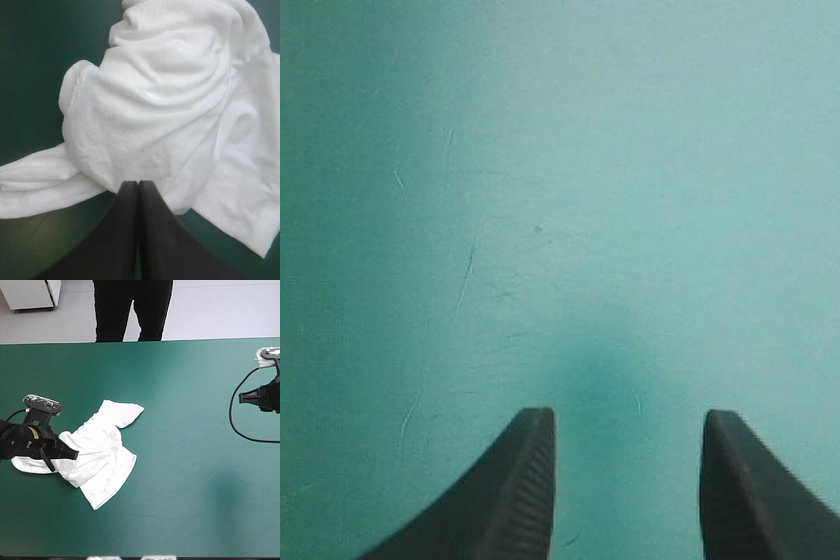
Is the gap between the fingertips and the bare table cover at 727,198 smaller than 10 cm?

No

